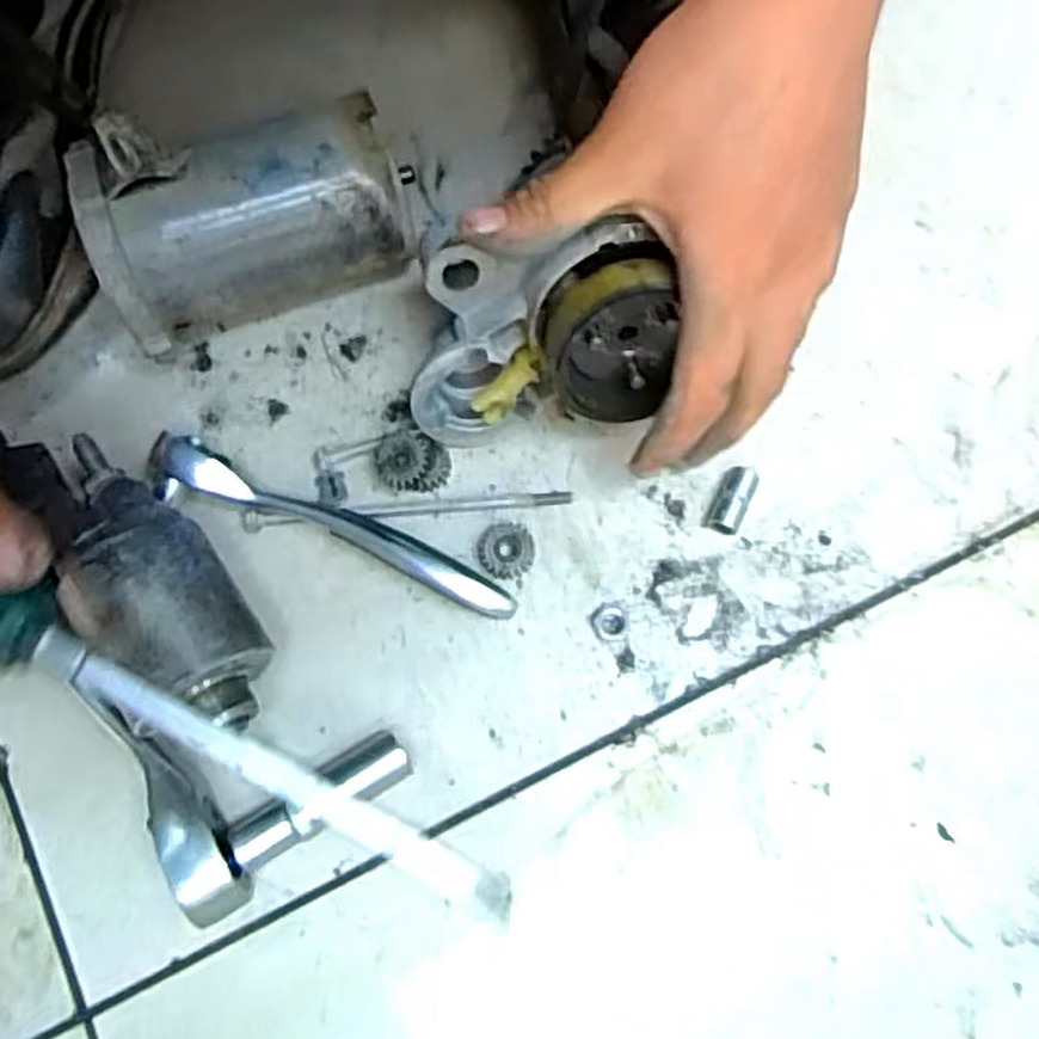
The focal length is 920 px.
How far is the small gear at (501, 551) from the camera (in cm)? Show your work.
Edges: (475, 552), (535, 552)
Physical size across the line of sight ≈ 2.3 cm
Size in pixels = 535 - 475 = 60 px
Distance = focal length · physical size / size in pixels = 920 · 2.3 / 60 = 35.3 cm
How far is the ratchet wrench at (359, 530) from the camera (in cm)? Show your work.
Edges: (149, 462), (509, 593)
Physical size across the line of sight ≈ 14.4 cm
Size in pixels = √((509 - 149)² + (593 - 462)²) = 383 px
Distance = focal length · physical size / size in pixels = 920 · 14.4 / 383 = 34.6 cm
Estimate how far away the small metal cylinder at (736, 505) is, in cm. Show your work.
Edges: (746, 466), (719, 532)
Physical size across the line of sight ≈ 2.8 cm
Size in pixels = √((746 - 719)² + (532 - 466)²) = 71 px
Distance = focal length · physical size / size in pixels = 920 · 2.8 / 71 = 36.3 cm
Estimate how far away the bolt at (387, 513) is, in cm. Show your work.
Edges: (242, 519), (573, 500)
Physical size across the line of sight ≈ 12.9 cm
Size in pixels = √((573 - 242)² + (519 - 500)²) = 332 px
Distance = focal length · physical size / size in pixels = 920 · 12.9 / 332 = 35.7 cm
